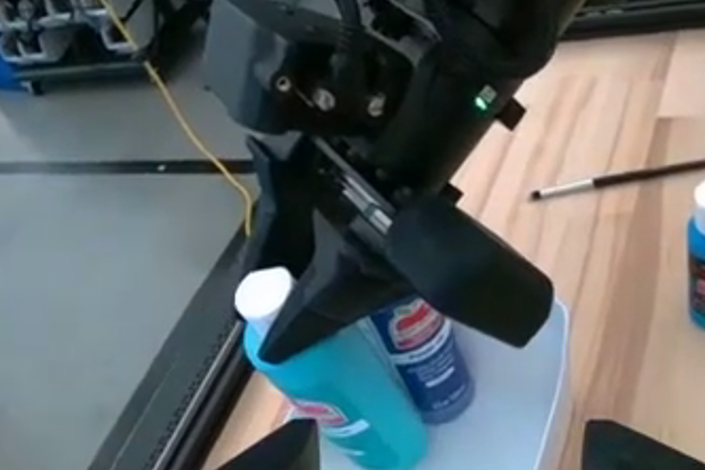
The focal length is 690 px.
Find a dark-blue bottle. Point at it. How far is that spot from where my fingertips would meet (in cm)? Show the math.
Where the fingertips would meet: at (456, 456), depth ≈ 11.0 cm
Dark-blue bottle: at (430, 363), depth ≈ 37.8 cm
Ahead = object depth − fingertip depth = 37.8 − 11.0 = 26.8 cm
Right of the fingertips ≈ 1.1 cm
Down from the fingertips ≈ -0.5 cm
Distance = √(ahead² + right² + down²) = √(26.8² + 1.1² + (-0.5)²) = 26.8 cm
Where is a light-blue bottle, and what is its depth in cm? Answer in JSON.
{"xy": [348, 405], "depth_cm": 33.7}
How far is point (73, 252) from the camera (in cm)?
232.3
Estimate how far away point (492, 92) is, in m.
0.25
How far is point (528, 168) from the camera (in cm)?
55.7
